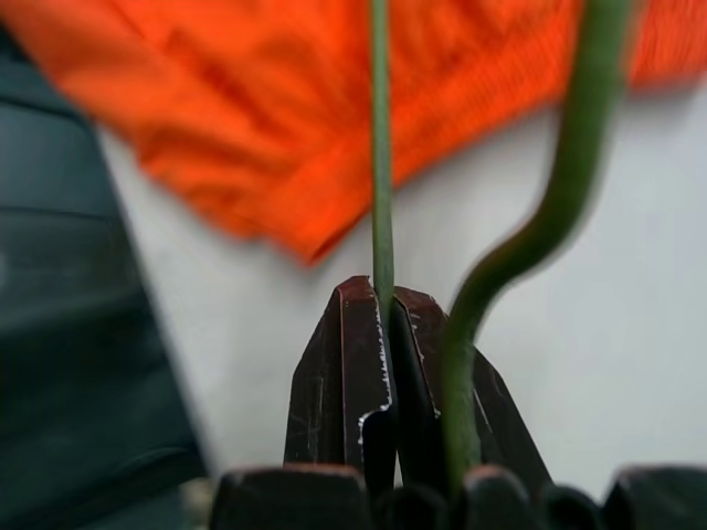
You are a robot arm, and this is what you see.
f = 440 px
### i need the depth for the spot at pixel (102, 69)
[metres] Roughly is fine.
0.15

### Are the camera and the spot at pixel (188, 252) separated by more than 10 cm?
yes

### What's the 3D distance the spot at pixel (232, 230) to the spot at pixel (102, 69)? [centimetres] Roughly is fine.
7

